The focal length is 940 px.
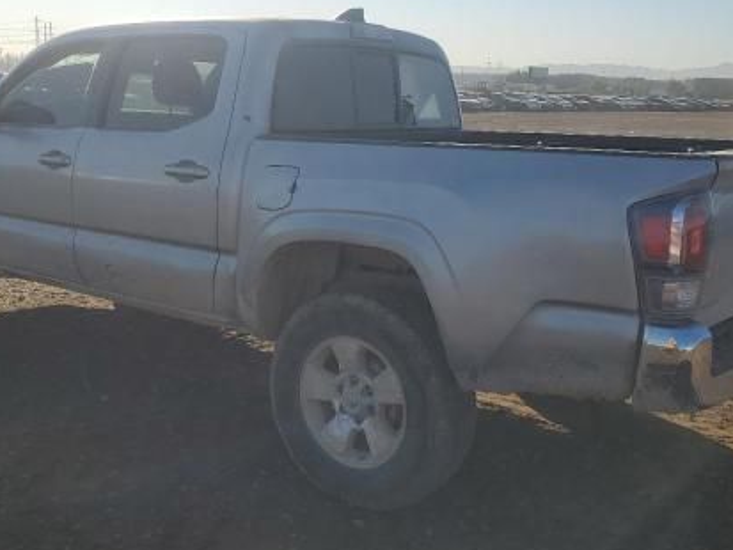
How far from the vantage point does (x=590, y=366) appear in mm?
3160

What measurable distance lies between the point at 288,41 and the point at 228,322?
4.22 feet

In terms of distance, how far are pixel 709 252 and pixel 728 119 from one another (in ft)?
195

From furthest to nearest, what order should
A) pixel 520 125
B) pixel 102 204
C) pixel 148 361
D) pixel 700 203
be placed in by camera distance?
1. pixel 520 125
2. pixel 148 361
3. pixel 102 204
4. pixel 700 203

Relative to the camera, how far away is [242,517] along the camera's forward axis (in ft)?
11.8

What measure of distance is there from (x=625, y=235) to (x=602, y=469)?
156cm

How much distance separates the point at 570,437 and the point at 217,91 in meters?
2.33

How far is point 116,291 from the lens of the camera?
465 cm

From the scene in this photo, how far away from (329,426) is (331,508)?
318mm

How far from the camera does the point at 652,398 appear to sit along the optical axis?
306 centimetres

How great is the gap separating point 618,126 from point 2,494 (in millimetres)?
42210

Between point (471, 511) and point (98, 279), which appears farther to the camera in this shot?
point (98, 279)

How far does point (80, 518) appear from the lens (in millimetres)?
3541

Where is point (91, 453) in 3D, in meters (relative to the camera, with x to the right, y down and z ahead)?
(-1.22, 0.79, 4.16)

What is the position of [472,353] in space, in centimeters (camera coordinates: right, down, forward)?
(38, 28, 335)

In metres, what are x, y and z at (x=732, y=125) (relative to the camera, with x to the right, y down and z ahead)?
(19.12, -7.85, 49.61)

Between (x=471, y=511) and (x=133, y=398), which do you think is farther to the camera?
(x=133, y=398)

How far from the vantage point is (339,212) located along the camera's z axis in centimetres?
361

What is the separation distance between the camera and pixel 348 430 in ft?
12.3

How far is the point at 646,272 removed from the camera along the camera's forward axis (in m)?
3.01

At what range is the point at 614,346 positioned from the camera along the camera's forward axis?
10.1 ft

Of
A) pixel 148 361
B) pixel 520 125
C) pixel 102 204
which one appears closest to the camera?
pixel 102 204

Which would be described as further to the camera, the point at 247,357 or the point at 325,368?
the point at 247,357
